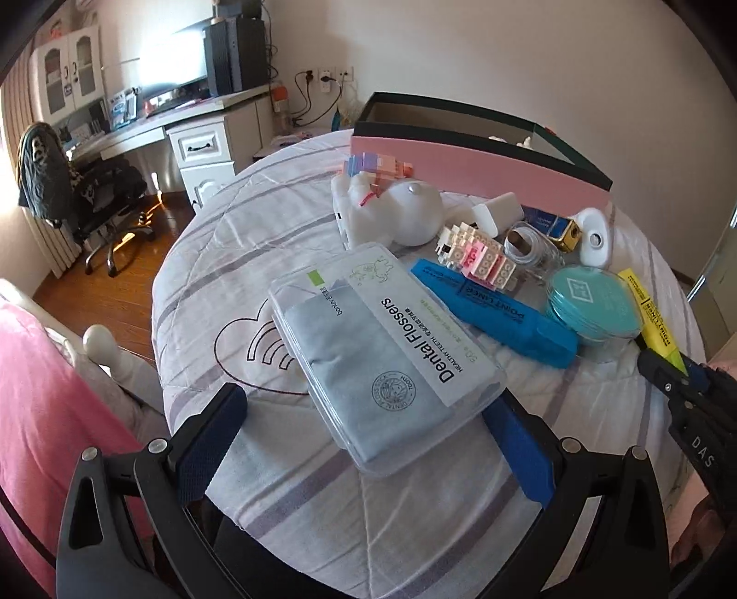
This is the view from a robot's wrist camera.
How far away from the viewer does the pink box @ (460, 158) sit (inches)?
About 8.7 in.
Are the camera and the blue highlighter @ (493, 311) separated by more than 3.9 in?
yep
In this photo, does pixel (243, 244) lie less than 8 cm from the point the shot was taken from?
nope
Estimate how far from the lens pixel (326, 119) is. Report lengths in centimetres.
Depth: 120.0 cm.
